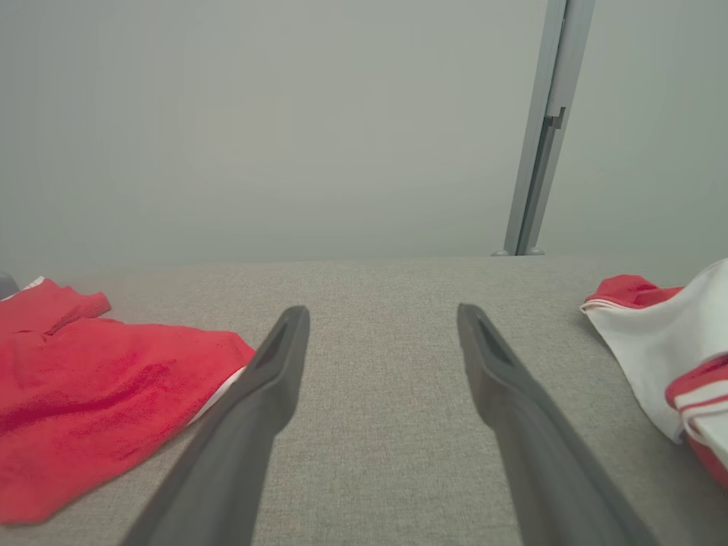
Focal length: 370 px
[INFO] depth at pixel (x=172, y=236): 26.2 in.
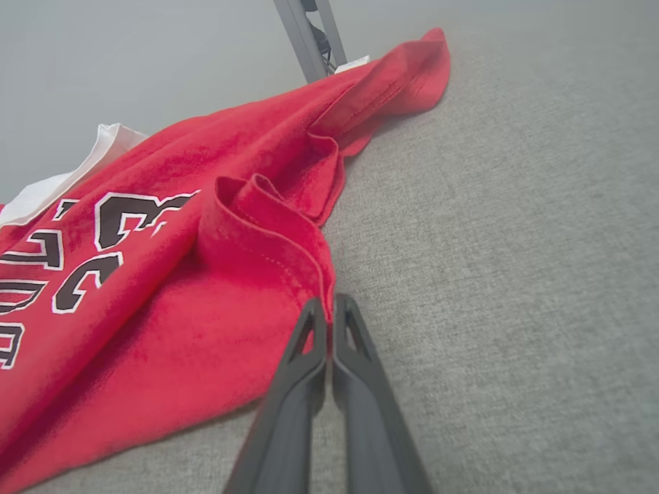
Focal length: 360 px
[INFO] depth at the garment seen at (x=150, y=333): 5.4 in.
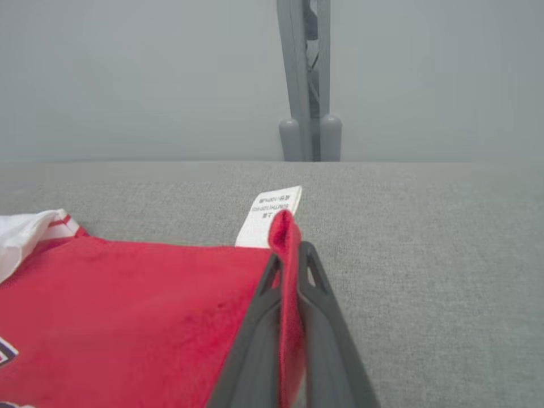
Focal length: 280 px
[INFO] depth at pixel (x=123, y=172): 12.9 in.
